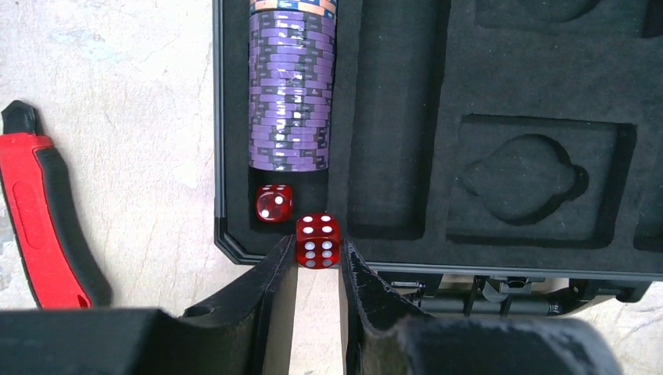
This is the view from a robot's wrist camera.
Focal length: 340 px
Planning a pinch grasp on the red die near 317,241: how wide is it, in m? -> about 0.019 metres
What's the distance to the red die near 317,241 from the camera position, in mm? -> about 139 millimetres
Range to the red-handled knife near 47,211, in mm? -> about 207 millimetres
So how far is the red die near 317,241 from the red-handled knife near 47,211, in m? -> about 0.185 metres
